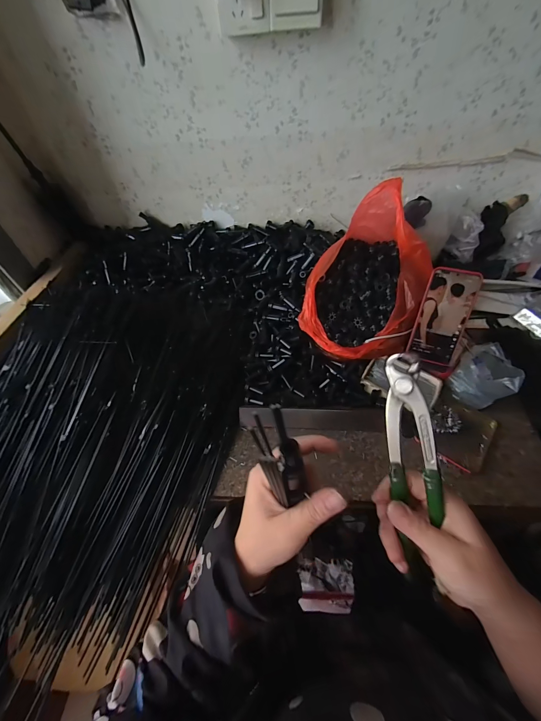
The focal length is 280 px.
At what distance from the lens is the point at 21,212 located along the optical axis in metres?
0.658

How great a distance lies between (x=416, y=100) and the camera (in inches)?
22.32

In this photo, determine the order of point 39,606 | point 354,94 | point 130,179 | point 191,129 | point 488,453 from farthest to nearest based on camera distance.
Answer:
point 130,179
point 191,129
point 354,94
point 488,453
point 39,606

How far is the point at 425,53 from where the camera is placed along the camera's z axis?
20.54 inches

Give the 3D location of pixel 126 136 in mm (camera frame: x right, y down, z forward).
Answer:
(-325, -505, 635)

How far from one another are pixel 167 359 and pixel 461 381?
0.559 meters

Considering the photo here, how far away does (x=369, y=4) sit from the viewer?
0.483 m

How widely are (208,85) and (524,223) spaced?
747 millimetres

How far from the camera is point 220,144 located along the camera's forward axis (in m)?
0.645

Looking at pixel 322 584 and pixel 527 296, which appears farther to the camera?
pixel 322 584

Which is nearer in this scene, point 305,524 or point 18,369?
point 305,524

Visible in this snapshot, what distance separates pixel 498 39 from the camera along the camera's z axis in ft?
1.651

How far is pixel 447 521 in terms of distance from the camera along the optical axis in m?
0.223

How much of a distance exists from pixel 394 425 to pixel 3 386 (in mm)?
599

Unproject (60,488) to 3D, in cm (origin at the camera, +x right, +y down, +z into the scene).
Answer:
(-31.0, 18.9, 41.7)

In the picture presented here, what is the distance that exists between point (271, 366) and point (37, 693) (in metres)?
0.508

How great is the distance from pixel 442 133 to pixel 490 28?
14.7 centimetres

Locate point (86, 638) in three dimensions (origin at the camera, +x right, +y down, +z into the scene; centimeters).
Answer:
(-22.7, 34.3, 34.7)

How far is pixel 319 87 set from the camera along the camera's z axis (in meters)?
0.563

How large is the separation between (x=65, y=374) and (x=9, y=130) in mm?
600

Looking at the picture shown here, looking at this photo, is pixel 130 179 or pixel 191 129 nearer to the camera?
pixel 191 129

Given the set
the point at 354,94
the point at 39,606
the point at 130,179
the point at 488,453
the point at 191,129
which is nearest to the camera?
the point at 39,606

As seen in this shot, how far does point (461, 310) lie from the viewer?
1.599 feet
